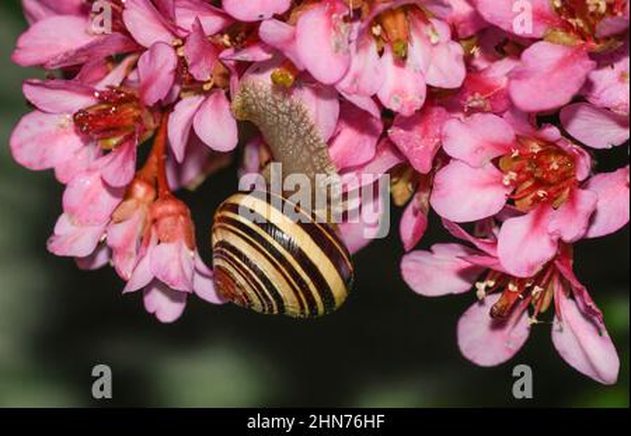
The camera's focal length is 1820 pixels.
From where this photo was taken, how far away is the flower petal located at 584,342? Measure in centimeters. 22.9 centimeters
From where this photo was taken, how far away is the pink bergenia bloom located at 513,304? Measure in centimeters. 23.6 centimeters
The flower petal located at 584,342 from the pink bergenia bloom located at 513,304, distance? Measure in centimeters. 1.1 centimeters
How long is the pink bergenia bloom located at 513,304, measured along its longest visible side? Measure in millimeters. 30 millimeters
